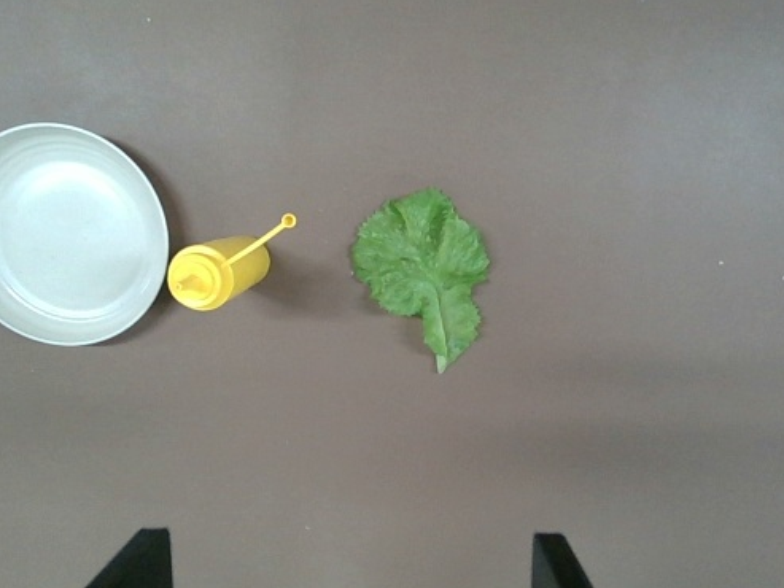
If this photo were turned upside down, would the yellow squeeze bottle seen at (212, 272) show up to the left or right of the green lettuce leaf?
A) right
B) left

A) right

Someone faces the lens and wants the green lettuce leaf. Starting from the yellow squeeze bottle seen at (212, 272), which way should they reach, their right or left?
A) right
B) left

B) left

